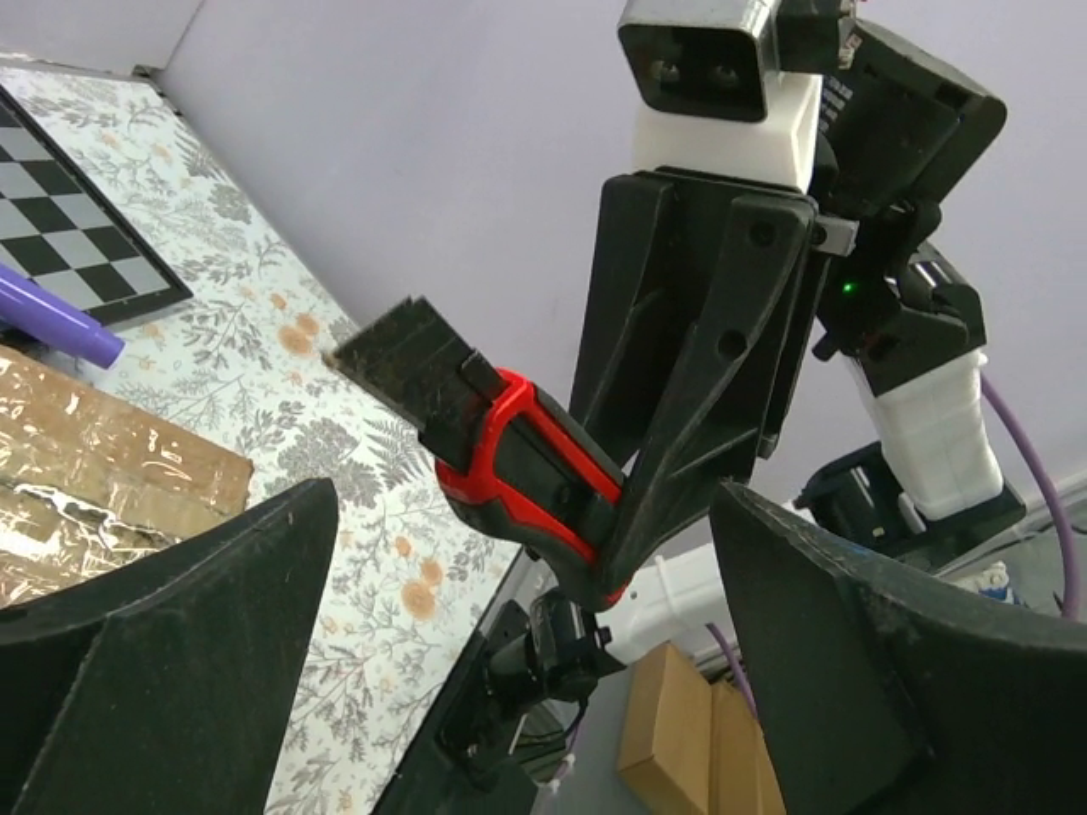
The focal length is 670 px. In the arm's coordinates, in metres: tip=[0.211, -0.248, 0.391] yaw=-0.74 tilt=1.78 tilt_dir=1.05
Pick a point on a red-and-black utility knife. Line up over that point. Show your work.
Red-and-black utility knife: at (522, 474)
Going straight down, the gripper lands at: (524, 494)
Error right in the image ~ -0.003 m
Error up in the image ~ 0.003 m
Image right, in the arm's axes = (cos(yaw), sin(yaw)) = (cos(-0.74), sin(-0.74)) = (0.738, -0.674)
Image up, in the arm's axes = (-sin(yaw), cos(yaw)) = (0.674, 0.738)
Move = error right * image right + error up * image up = -0.003 * (0.738, -0.674) + 0.003 * (0.674, 0.738) = (0.000, 0.004) m
New position = tip + move = (0.211, -0.248) + (0.000, 0.004) = (0.211, -0.244) m
Distance to move = sqrt(0.000**2 + 0.004**2) = 0.004 m
Lined up already (within 0.02 m)? 0.004 < 0.02, so yes
